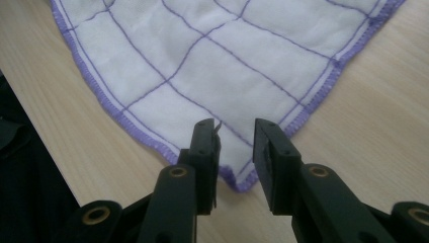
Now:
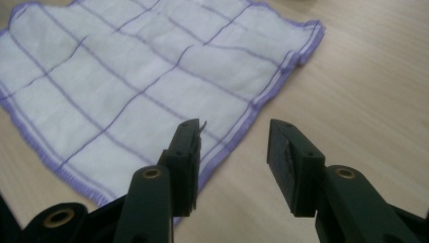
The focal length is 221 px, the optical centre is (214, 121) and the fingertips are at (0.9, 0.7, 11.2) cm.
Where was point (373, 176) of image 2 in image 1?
out of view
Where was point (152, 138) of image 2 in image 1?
[222, 91]
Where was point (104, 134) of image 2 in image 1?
[168, 83]
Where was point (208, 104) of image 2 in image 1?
[283, 60]
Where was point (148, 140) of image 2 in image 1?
[217, 93]
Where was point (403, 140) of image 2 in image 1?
out of view
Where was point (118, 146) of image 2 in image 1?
[184, 98]
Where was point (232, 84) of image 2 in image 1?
[308, 39]
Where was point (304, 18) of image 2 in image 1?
out of view
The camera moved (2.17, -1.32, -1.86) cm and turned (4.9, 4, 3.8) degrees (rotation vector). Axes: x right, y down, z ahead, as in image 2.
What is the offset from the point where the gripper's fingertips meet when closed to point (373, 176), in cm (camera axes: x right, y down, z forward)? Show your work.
Same point in image 1: out of view, so can't triangulate
Depth by eye ≈ 15.5 cm
Right of the camera ≈ 11.3 cm
Down from the camera ≈ 3.9 cm
From the fingertips = (right, down, depth) - fingertips = (11.3, 3.9, 15.5) - (0.9, 0.7, 11.2) = (10.4, 3.2, 4.3) cm
Between the fingers? no
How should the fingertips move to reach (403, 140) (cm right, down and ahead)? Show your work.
Same point in image 1: out of view, so can't triangulate
Depth by eye ≈ 16.9 cm
Right of the camera ≈ 14.6 cm
Down from the camera ≈ 1.5 cm
From the fingertips = (right, down, depth) - fingertips = (14.6, 1.5, 16.9) - (0.9, 0.7, 11.2) = (13.7, 0.8, 5.7) cm
Between the fingers? no
